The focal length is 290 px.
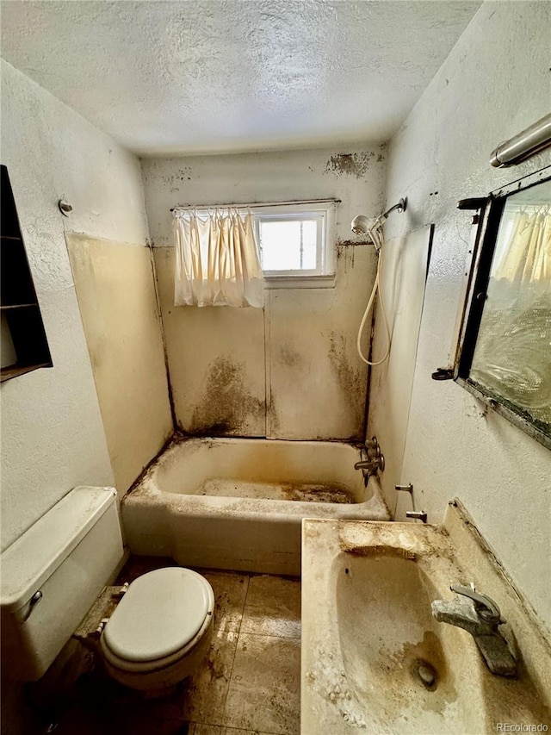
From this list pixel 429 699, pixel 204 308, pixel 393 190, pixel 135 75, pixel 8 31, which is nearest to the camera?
pixel 429 699

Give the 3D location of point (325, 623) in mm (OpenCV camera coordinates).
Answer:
(124, 630, 715)

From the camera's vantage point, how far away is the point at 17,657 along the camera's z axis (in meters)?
0.88

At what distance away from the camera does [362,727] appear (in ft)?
1.82

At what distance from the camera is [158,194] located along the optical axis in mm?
1893

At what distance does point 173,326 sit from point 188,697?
1931mm

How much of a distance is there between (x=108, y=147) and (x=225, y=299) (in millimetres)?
984

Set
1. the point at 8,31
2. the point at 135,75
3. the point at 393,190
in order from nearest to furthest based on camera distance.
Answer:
the point at 8,31 → the point at 135,75 → the point at 393,190

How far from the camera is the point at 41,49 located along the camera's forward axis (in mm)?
933

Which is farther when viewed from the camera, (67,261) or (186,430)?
(186,430)

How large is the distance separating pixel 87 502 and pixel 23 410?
0.45 metres

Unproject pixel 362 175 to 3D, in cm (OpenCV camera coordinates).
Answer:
(53, -117, 177)

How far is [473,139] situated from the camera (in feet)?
2.78

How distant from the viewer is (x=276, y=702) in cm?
115

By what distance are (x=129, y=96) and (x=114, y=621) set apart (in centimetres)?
205

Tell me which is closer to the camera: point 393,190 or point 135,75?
point 135,75

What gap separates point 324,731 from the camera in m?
0.54

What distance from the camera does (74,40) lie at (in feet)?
2.96

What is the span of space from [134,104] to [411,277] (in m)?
1.43

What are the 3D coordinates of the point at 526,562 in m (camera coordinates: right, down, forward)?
(0.54, 0.42, 0.62)

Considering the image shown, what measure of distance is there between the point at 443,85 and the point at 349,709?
1799 mm

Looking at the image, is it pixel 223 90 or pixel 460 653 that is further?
pixel 223 90

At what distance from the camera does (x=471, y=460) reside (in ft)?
2.75
